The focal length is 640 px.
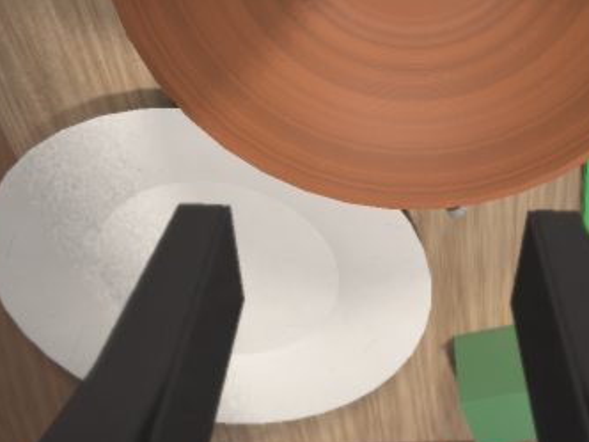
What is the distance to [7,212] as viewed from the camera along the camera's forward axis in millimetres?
281

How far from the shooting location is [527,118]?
0.201 m

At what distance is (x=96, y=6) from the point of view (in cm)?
22.9

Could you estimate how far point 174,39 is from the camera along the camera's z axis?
0.627ft

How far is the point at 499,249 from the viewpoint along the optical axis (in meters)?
0.278

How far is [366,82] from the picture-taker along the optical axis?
21.8cm

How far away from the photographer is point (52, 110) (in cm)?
26.2
